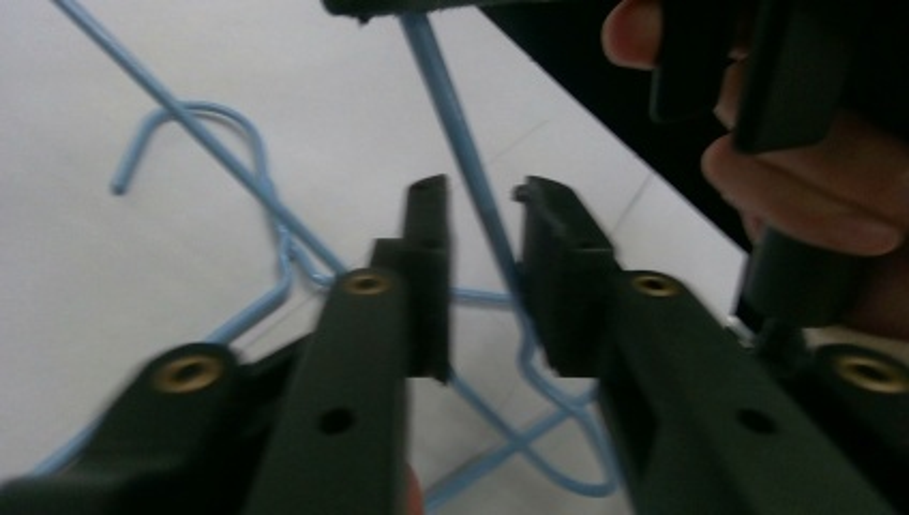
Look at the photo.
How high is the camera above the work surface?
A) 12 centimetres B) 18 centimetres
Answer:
B) 18 centimetres
